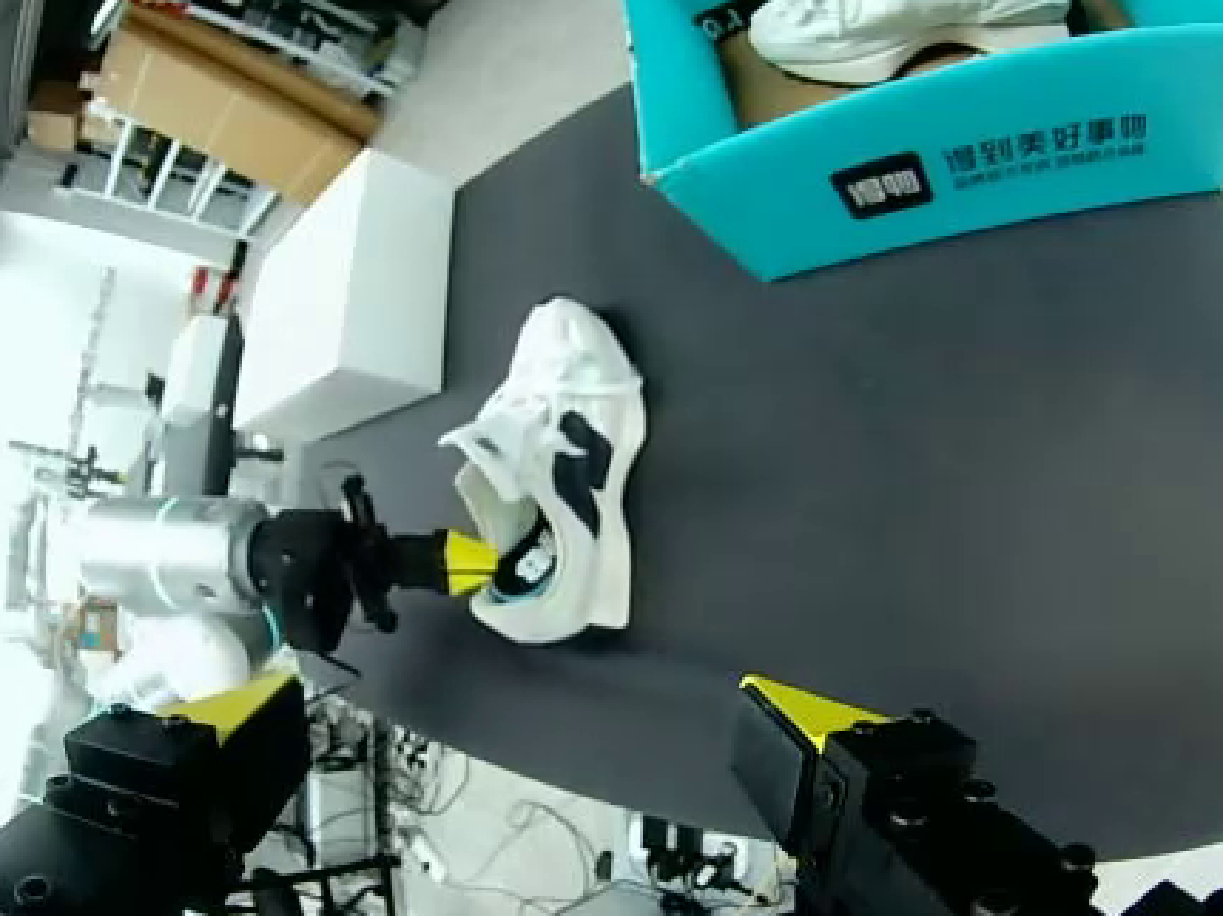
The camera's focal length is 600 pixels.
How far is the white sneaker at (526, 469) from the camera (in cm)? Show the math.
True size ≈ 13.5 cm
Opposite edges: (459, 469), (629, 469)
Size in pixels = 629 − 459 = 170 px
Distance from the camera = focal length × true size / size in pixels = 600 × 13.5 / 170 = 47.6 cm
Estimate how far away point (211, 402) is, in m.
1.696
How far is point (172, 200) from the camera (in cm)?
410.8
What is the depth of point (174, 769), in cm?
6.5
